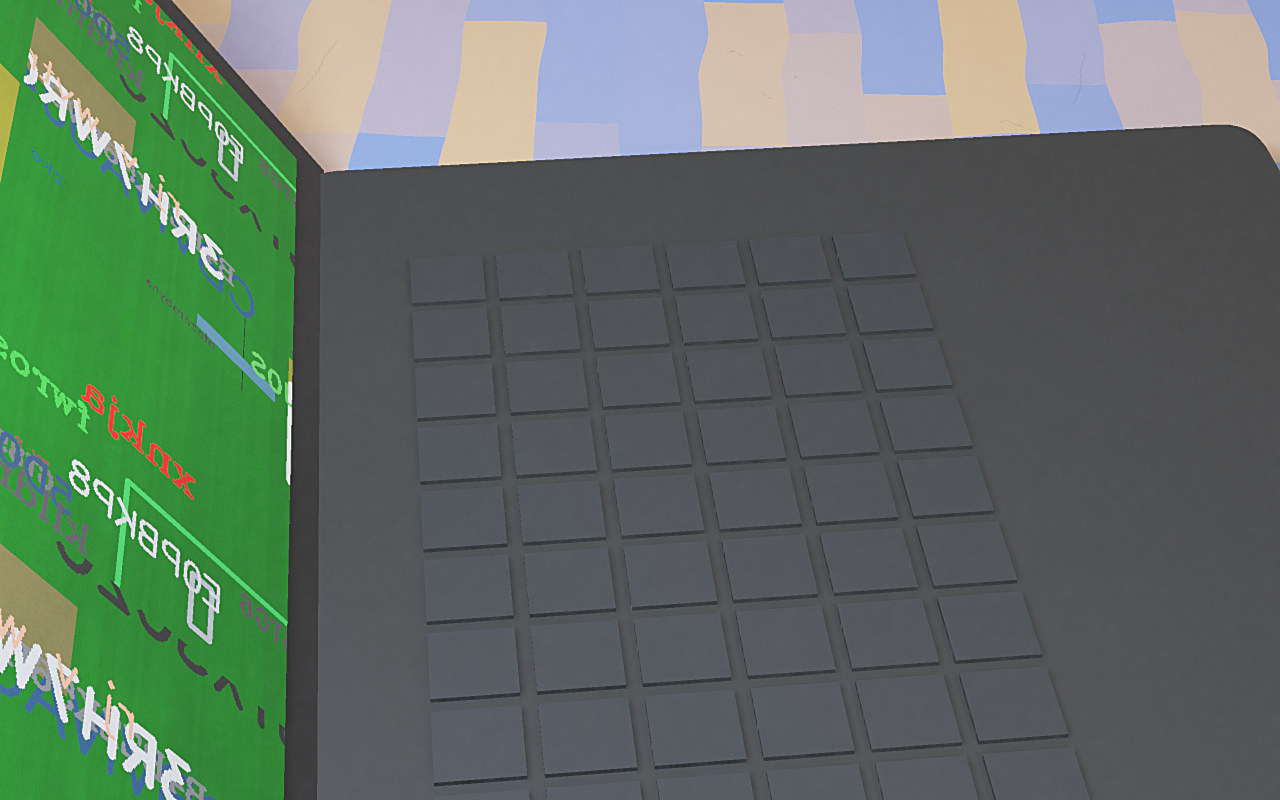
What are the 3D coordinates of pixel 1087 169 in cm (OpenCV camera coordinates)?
(10.6, -5.4, 51.8)

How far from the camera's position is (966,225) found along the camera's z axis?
500 millimetres

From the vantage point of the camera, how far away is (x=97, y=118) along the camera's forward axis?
0.421 m

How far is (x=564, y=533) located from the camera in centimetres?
42.1

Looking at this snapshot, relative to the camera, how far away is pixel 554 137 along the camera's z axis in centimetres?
54.7

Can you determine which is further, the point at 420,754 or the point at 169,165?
the point at 169,165

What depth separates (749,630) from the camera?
1.321 feet

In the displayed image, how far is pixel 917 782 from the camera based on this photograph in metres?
0.376

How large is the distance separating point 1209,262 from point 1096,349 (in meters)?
0.043

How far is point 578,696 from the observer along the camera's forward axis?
391mm

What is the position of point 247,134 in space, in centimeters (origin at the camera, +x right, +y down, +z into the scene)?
(-8.7, -5.9, 48.4)

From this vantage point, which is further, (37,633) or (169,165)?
(169,165)

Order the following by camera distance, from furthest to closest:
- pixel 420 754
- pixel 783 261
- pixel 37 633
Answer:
1. pixel 783 261
2. pixel 420 754
3. pixel 37 633

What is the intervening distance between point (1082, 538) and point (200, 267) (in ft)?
0.589

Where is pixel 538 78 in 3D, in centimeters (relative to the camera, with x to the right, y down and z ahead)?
(-2.6, -8.3, 56.7)

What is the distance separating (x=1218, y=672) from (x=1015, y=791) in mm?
50

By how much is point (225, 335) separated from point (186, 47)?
0.274ft

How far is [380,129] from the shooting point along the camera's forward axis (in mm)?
549

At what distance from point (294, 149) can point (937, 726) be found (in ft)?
0.697

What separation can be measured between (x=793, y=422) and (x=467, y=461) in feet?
0.219

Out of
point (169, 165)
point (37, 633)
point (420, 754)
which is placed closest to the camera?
point (37, 633)

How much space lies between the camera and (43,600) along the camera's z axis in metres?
0.327

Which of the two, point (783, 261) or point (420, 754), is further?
point (783, 261)
